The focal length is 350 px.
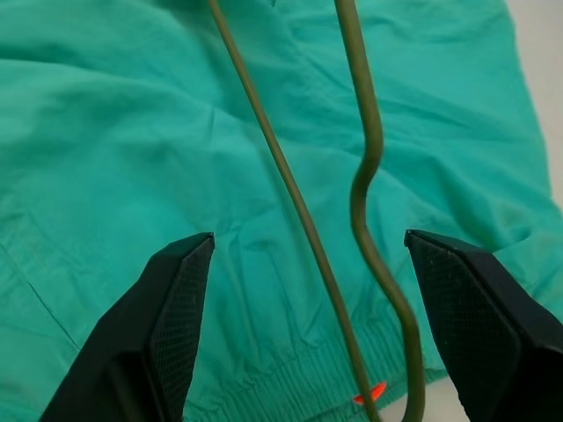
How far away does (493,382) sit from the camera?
0.06 meters

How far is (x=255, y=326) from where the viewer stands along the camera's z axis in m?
0.16

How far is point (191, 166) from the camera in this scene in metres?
0.16

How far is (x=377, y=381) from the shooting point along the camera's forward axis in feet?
0.52

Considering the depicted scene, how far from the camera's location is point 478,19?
0.29 metres

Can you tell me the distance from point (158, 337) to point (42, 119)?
5.32 inches

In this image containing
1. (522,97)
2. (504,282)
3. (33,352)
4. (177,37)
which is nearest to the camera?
(504,282)

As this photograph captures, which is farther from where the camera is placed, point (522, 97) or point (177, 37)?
point (522, 97)

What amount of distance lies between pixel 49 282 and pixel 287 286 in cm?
10.1

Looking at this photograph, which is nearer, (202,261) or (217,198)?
(202,261)

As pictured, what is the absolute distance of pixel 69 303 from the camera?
0.14 metres

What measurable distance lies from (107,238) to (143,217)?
18mm

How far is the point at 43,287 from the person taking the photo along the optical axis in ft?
0.47

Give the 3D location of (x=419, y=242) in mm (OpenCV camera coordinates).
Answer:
(40, 9, 98)

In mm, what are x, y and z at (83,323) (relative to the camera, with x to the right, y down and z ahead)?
(-80, 47, 142)

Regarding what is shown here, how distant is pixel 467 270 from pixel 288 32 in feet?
0.63

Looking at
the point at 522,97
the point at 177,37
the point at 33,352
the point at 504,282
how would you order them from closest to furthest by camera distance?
1. the point at 504,282
2. the point at 33,352
3. the point at 177,37
4. the point at 522,97

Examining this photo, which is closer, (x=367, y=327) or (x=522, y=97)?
(x=367, y=327)

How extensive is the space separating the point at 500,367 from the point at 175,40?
0.20 m

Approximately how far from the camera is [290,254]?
0.528ft

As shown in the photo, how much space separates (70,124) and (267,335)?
0.429 ft

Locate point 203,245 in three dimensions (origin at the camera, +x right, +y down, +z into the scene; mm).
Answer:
(-20, 9, 94)

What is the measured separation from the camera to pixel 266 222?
161 mm
